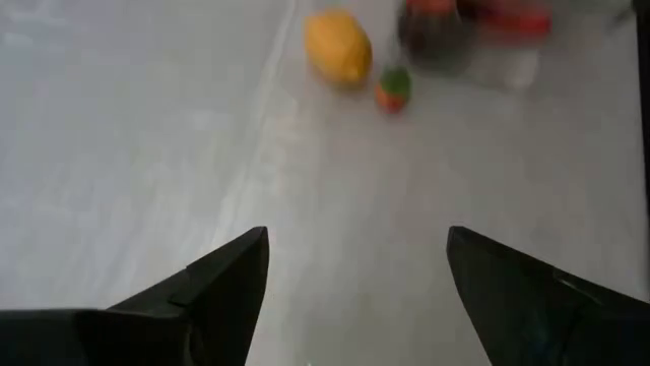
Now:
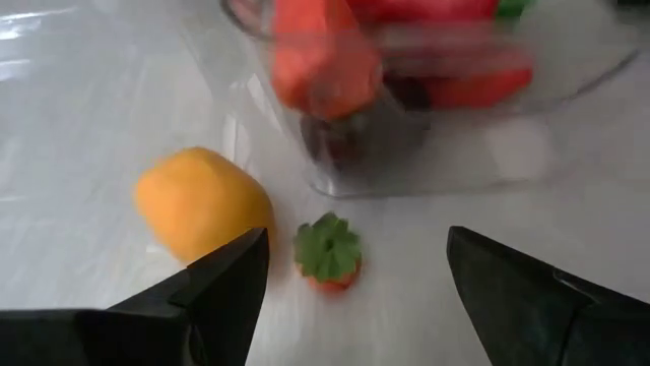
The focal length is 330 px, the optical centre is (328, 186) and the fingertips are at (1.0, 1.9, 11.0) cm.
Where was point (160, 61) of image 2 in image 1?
out of view
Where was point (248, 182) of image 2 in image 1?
[364, 36]
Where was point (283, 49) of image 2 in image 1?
out of view
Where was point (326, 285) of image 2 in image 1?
[387, 103]
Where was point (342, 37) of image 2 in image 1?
out of view
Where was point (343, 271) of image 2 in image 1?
[400, 92]
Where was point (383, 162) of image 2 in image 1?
[437, 53]
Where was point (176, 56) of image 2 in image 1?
out of view
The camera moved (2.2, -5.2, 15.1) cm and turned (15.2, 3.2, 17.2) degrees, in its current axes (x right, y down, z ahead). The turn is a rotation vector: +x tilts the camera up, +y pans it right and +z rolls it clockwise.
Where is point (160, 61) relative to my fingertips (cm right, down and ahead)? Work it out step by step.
Match in image 1: out of view, so can't triangulate
Depth ~ 25.6 cm
Right of the camera = (x - centre x) * depth / focal length = (160 - 328) * 25.6 / 330 = -13.0 cm
Down from the camera = (y - centre y) * depth / focal length = (61 - 186) * 25.6 / 330 = -9.7 cm
From the fingertips = (right, down, depth) - fingertips = (-13.0, -9.7, 25.6) - (1.0, 1.9, 11.0) = (-14.0, -11.6, 14.6) cm
Is that point where the fingertips would close? no
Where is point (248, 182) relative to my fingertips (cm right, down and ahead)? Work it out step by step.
Match in image 1: (364, 36)
Lens distortion: small
Without the rotation = (364, 36) rotated by (-15.2, -3.2, -17.2) degrees = (314, 130)
Disparity in x = 314 - 248 = 66 px
Pixels from centre = 314 - 328 = -14 px
Depth = (focal length * move right - pixels from centre * move ahead) / disparity = (330 * 2.2 - (-14) * 15.1) / 66 = (726 - (-211.4)) / 66 = 937.4 / 66 = 14.2 cm
Right of the camera = (x - centre x) * depth / focal length = (248 - 328) * 14.2 / 330 = -3.4 cm
Down from the camera = (y - centre y) * depth / focal length = (182 - 186) * 14.2 / 330 = -0.2 cm
From the fingertips = (right, down, depth) - fingertips = (-3.4, -0.2, 14.2) - (1.0, 1.9, 11.0) = (-4.4, -2.1, 3.2) cm
Is that point where the fingertips would close? no
